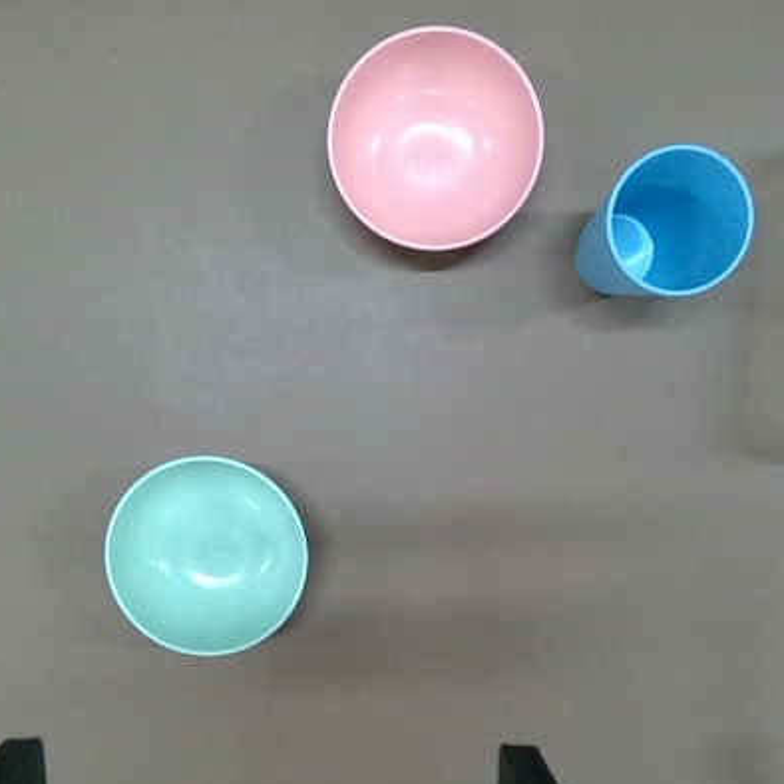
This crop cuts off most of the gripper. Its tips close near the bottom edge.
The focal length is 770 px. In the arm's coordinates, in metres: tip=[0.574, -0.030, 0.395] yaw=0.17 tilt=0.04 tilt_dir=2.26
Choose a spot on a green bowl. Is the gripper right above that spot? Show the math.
Green bowl: at (207, 542)
Where the gripper would land: (320, 517)
Gap right in the image ≈ -0.082 m
Gap up in the image ≈ -0.016 m
Image right, in the arm's axes = (cos(yaw), sin(yaw)) = (cos(0.17), sin(0.17)) = (0.986, 0.169)
Image up, in the arm's axes = (-sin(yaw), cos(yaw)) = (-0.169, 0.986)
Move = gap right · image right + gap up · image up = -0.082 · (0.986, 0.169) + (-0.016) · (-0.169, 0.986) = (-0.078, -0.030) m
New position = tip + move = (0.574, -0.030) + (-0.078, -0.030) = (0.496, -0.060) m
Distance to move = √((-0.078)² + (-0.030)²) = 0.084 m
Lined up (within 0.02 m)? 0.084 ≥ 0.02, so no
